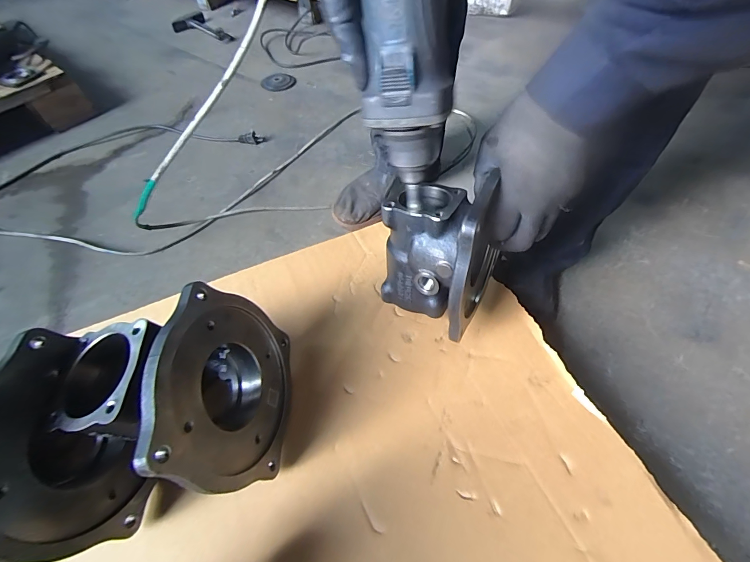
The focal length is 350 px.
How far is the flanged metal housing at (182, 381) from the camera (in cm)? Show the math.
Edges: (60, 391), (291, 390)
Actual size ≈ 20.6 cm
Apparent size = √((291 - 60)² + (391 - 390)²) = 231 px
Distance = focal length × actual size / apparent size = 350 × 20.6 / 231 = 31.2 cm
